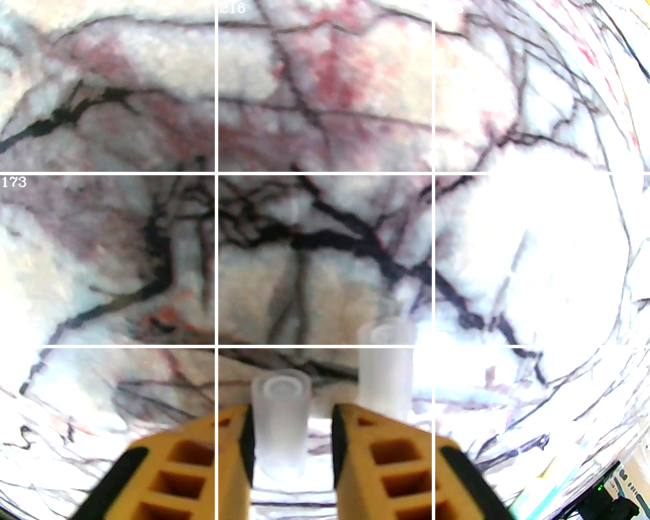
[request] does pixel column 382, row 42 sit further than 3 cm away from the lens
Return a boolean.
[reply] True
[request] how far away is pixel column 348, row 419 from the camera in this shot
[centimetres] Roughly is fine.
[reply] 8 cm.
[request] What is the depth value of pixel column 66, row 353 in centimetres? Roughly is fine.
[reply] 8 cm.
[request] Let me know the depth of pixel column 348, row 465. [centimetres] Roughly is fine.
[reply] 6 cm.
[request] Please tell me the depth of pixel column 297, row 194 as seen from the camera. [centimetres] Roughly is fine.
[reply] 8 cm.
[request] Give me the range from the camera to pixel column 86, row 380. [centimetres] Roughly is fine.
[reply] 8 cm.
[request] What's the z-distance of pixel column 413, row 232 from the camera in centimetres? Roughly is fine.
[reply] 8 cm.
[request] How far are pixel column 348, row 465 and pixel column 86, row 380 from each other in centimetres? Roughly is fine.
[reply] 8 cm.
